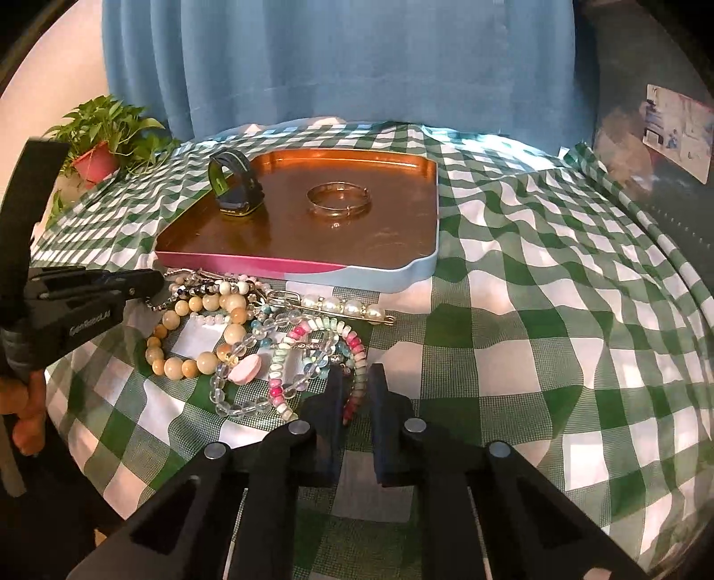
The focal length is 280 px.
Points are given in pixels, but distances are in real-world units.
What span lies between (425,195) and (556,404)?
0.759ft

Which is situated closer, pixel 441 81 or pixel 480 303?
pixel 480 303

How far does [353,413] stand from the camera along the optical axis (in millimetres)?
113

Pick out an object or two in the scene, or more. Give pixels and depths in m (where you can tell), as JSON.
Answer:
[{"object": "potted plant", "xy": [107, 134]}, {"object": "dark cabinet", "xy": [661, 179]}, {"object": "copper tray", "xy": [250, 261], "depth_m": 0.172}, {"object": "thin bangle", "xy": [339, 212]}, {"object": "pearl pin", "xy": [348, 307], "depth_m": 0.152}, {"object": "dark smartwatch", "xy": [237, 196], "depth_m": 0.250}]

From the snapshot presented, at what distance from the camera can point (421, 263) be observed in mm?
156

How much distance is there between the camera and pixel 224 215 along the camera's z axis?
25.5cm

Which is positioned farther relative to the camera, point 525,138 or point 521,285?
point 525,138

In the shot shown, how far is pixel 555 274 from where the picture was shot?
0.169m

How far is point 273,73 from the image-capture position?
0.413 metres

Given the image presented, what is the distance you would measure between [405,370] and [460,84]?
496 millimetres

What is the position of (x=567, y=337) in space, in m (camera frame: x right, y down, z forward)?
(0.119, 0.020, 0.119)

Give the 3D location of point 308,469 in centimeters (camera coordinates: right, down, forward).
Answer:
(-1.3, 4.4, 6.3)

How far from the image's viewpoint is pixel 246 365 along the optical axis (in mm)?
127

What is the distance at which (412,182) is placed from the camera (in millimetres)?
290

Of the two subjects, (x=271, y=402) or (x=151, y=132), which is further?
(x=151, y=132)

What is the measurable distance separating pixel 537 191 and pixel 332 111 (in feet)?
1.509

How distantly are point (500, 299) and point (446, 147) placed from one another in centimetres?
34.3

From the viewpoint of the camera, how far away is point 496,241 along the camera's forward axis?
198 millimetres
